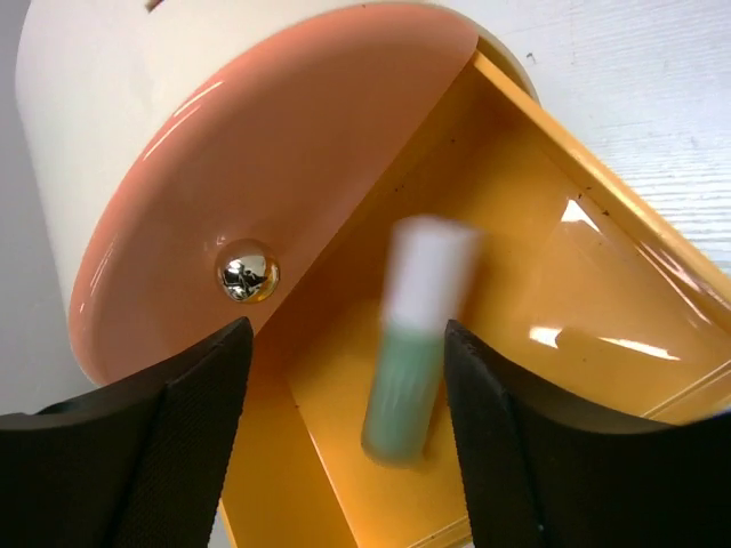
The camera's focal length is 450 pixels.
What's the camera's distance to pixel 426,323? Report lengths in inches.

8.1 inches.

Which is at a greater distance from the camera, pixel 207,139 or pixel 403,367?

Pixel 403,367.

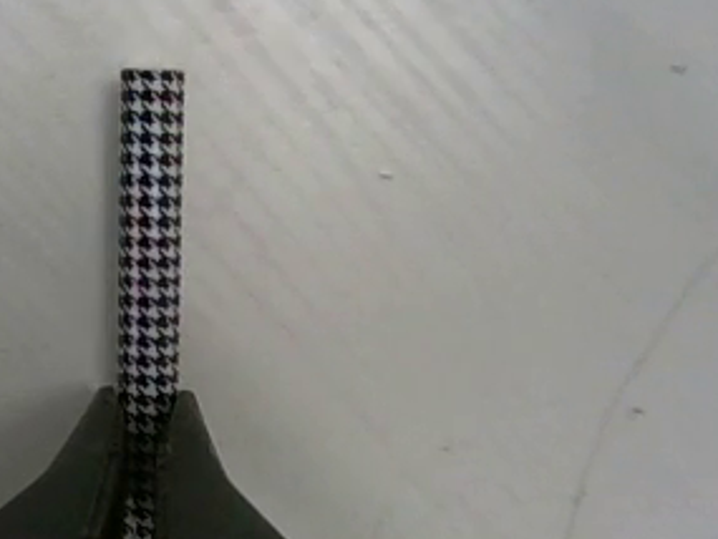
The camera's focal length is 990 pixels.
What's the camera's distance to pixel 109,89? Report lengths in inches.

5.6 inches.

